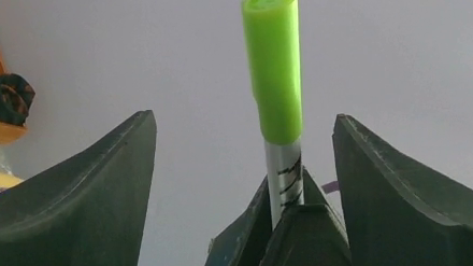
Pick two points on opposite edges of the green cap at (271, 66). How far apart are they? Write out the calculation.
Real span ≈ 1.1 cm
Endpoints: (250, 67), (299, 65)
Apparent span = √((299 − 250)² + (67 − 65)²) = 49 px
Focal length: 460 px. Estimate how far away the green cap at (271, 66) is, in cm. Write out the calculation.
Distance from the camera = focal length × real span ÷ apparent span = 460 × 1.1 ÷ 49 = 10.3 cm
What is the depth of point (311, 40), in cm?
82.2
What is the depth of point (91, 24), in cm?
86.8
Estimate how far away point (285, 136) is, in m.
0.12
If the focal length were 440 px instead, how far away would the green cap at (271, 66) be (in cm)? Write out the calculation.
Distance from the camera = focal length × real span ÷ apparent span = 440 × 1.1 ÷ 49 = 9.9 cm
